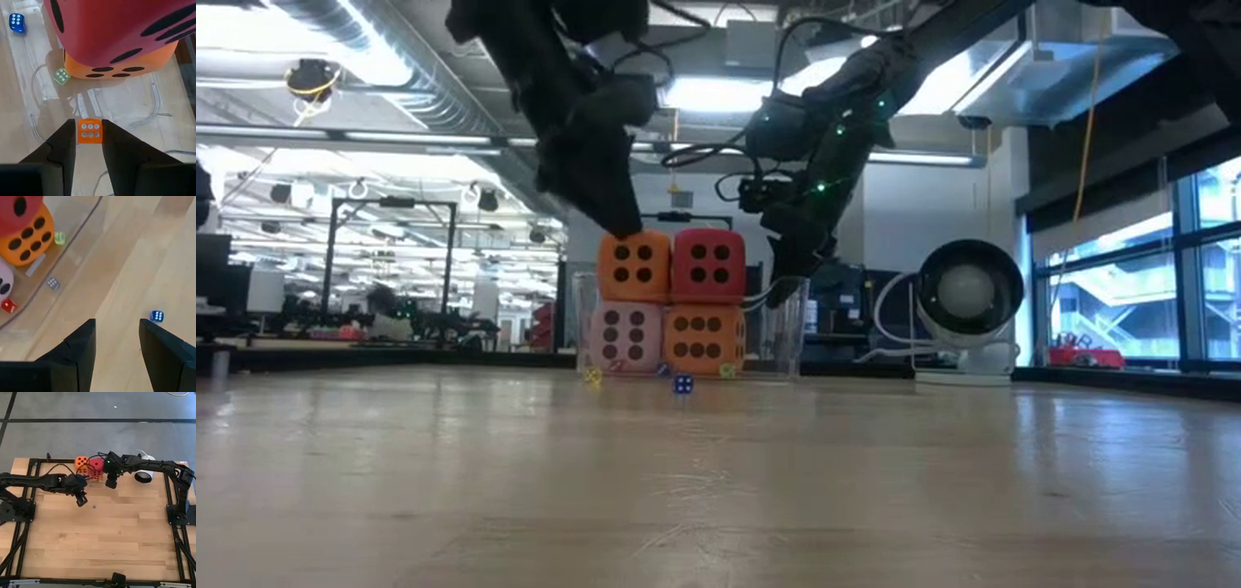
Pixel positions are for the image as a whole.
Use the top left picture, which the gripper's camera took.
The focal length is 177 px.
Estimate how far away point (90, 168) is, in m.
0.186
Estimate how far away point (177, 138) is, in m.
0.200
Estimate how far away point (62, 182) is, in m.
0.060
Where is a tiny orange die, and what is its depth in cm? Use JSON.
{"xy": [90, 131], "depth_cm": 9.9}
